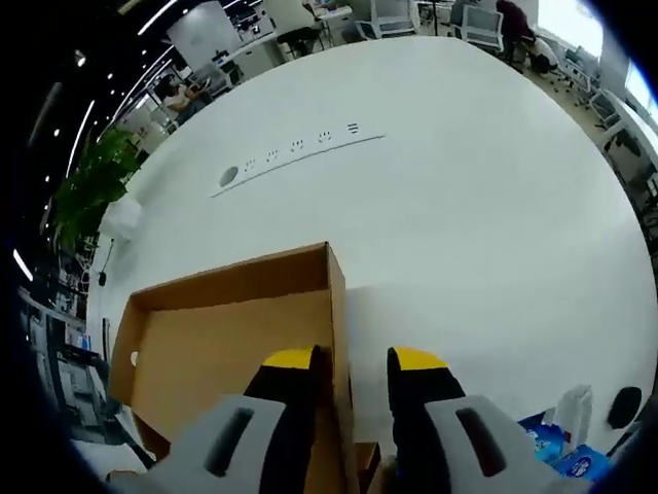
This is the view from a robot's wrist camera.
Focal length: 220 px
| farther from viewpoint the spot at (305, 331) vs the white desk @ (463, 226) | The white desk @ (463, 226) |
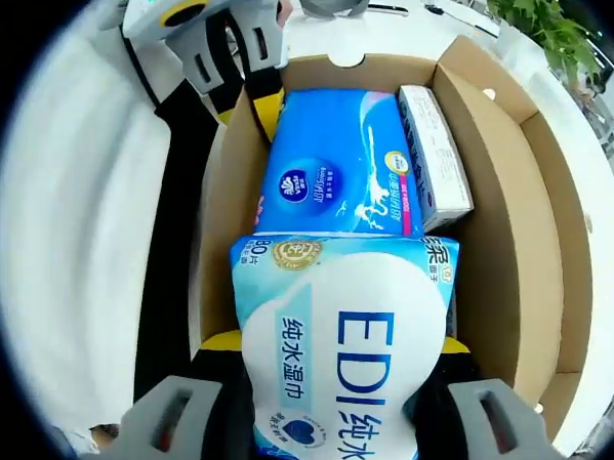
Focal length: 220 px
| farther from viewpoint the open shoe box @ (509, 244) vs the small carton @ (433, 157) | The small carton |
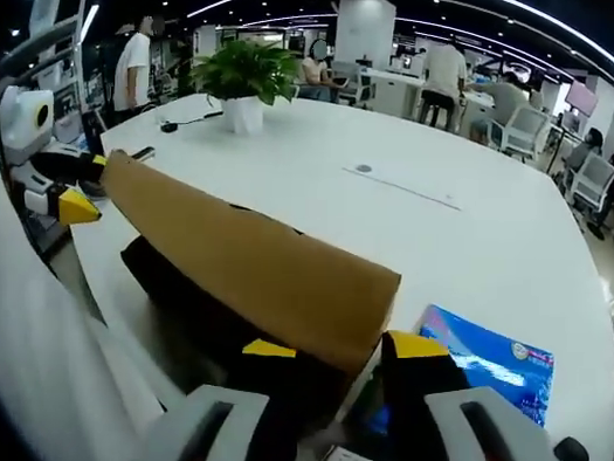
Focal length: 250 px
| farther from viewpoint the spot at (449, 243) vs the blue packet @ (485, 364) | The spot at (449, 243) |
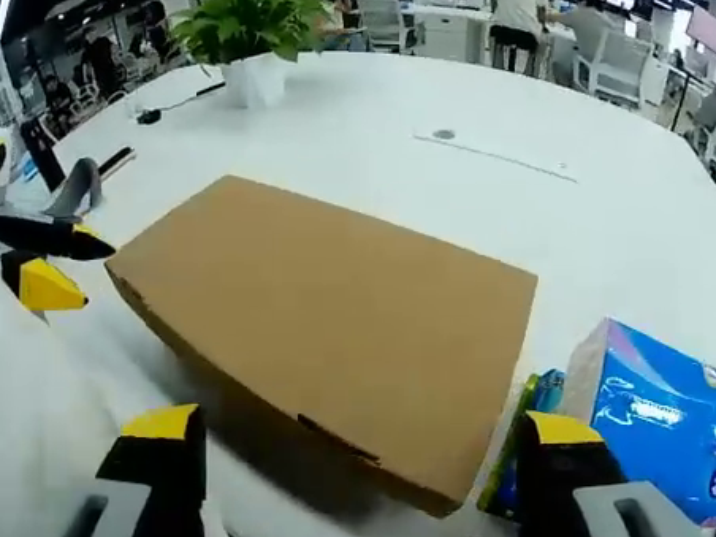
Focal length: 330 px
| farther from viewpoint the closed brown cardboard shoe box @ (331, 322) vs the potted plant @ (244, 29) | The potted plant |
